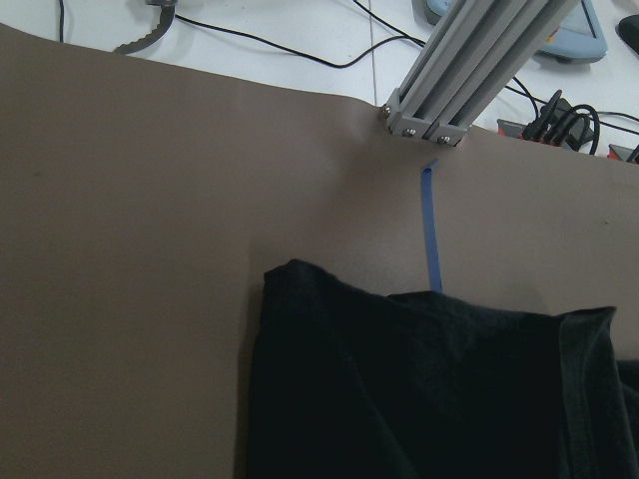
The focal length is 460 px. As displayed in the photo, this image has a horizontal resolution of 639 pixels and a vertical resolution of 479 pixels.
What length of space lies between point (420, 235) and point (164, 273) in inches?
7.52

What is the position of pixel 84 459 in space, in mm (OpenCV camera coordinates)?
(-122, 113, 240)

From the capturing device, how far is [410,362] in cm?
29.8

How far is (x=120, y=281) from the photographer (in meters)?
0.282

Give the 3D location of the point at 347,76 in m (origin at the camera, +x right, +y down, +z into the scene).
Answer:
(0.034, -0.202, 0.564)

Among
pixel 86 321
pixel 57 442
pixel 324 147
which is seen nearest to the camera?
pixel 57 442

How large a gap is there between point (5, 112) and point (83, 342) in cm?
16.8

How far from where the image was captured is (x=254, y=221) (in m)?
0.325

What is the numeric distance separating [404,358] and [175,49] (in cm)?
41.2

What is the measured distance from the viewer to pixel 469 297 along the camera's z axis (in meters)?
0.348

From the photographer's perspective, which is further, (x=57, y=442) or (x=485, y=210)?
(x=485, y=210)

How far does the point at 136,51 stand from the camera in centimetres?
48.0

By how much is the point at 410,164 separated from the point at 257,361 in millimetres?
208

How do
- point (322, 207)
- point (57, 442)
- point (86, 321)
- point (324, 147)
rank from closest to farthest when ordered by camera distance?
point (57, 442) → point (86, 321) → point (322, 207) → point (324, 147)

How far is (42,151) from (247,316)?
0.173 m

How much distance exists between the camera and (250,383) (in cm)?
27.8

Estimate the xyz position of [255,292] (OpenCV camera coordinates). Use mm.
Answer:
(-42, 33, 303)

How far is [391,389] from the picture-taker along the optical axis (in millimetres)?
294

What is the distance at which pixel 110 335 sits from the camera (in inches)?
10.56

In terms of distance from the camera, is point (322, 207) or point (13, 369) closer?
point (13, 369)

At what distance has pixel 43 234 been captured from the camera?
0.282m

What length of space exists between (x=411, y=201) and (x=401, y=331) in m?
0.118

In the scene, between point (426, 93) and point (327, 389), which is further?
point (426, 93)
